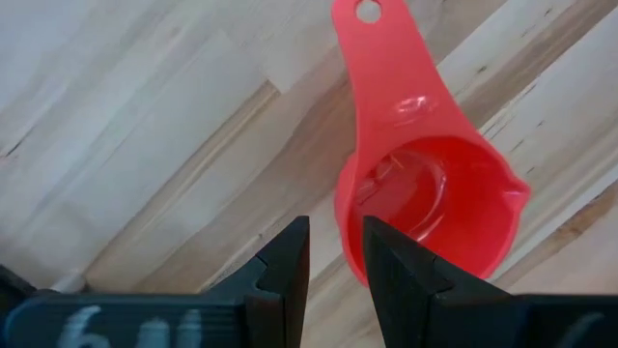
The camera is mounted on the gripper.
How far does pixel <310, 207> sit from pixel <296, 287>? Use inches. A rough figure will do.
Around 4 inches.
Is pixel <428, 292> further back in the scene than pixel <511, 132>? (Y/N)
N
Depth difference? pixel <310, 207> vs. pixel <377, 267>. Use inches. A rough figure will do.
Roughly 3 inches farther from the camera.
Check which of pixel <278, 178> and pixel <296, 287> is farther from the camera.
Pixel <278, 178> lies farther out.
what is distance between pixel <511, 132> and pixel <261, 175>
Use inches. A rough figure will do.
roughly 6 inches
